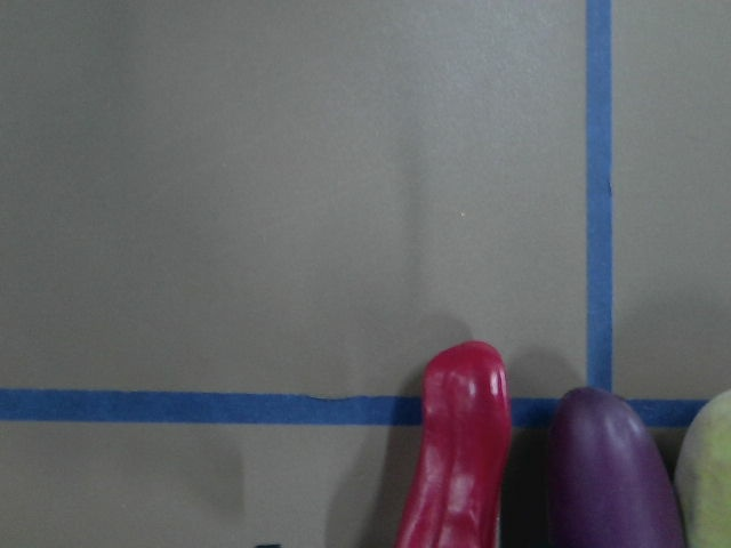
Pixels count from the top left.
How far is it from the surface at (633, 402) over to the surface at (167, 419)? 16.1 centimetres.
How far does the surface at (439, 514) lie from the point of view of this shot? 16.2 centimetres.
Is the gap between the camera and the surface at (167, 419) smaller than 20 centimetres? Yes.
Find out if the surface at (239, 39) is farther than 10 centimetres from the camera Yes.
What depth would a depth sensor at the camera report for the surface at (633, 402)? 19.1 centimetres.
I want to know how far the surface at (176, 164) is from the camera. 17.4 centimetres.
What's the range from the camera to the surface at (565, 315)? 18.9 centimetres.
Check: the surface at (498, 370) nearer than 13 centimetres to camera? No.
